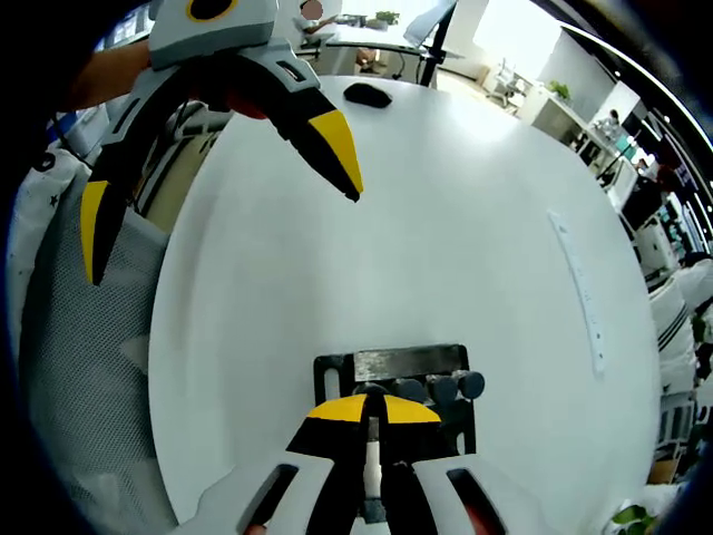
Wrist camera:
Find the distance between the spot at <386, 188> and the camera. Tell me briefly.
Somewhere near 10.5 in.
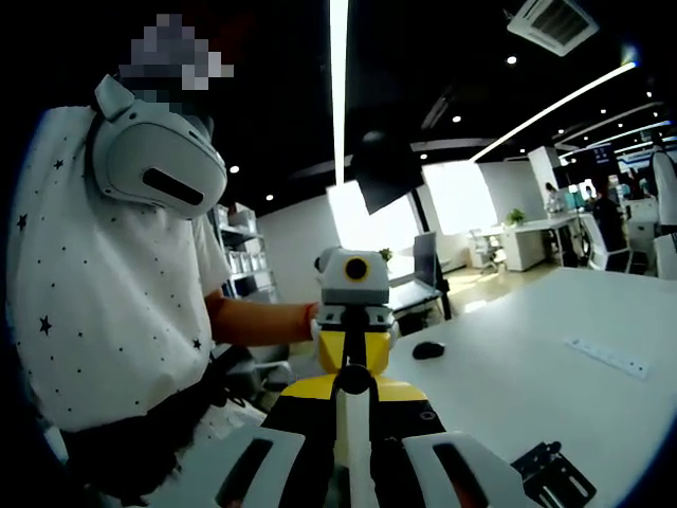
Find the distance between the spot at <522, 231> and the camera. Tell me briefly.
Somewhere near 113.2 in.
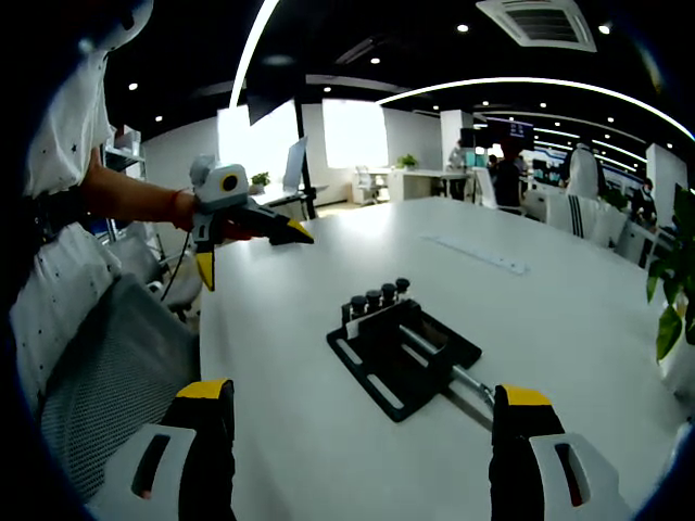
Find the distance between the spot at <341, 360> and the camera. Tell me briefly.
Somewhere near 10.2 in.
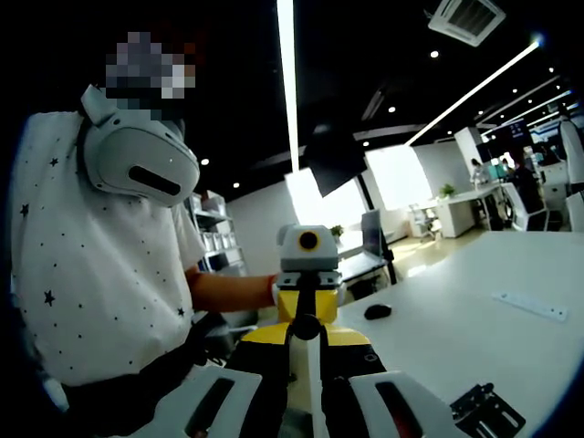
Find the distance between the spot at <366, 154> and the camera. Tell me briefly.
Somewhere near 183.5 in.
